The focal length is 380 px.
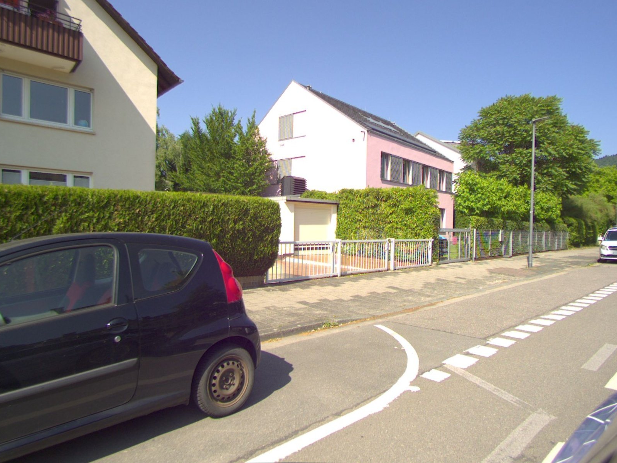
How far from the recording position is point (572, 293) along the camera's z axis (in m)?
9.43

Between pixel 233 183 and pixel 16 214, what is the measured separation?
1803 cm

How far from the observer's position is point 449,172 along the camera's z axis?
101 ft

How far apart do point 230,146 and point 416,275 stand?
16631 millimetres

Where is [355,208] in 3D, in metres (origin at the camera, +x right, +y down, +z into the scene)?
(2.09, -1.01, 17.33)

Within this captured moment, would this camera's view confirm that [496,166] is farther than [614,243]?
Yes

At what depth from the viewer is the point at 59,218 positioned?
5.78 meters

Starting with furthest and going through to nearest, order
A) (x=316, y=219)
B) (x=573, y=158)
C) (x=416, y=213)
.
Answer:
(x=573, y=158)
(x=316, y=219)
(x=416, y=213)

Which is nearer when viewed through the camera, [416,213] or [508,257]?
[416,213]

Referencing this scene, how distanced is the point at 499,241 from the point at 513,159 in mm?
12581

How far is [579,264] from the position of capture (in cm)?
1802

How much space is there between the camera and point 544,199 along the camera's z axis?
2517cm

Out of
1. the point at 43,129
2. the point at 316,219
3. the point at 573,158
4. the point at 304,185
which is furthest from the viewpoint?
the point at 573,158

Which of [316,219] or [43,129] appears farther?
[316,219]

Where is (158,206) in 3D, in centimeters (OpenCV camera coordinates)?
(-271, -43, 681)

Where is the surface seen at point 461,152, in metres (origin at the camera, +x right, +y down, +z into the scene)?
(13.19, -6.58, 33.68)

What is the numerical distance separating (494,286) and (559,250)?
712 inches

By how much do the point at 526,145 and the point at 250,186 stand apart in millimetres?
21295

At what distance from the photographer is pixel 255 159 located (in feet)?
81.8

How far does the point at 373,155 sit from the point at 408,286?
13447 millimetres

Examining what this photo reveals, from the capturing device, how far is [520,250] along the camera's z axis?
68.6ft

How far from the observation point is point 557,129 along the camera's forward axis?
29.0 metres

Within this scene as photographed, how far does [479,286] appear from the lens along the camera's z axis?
10443 millimetres
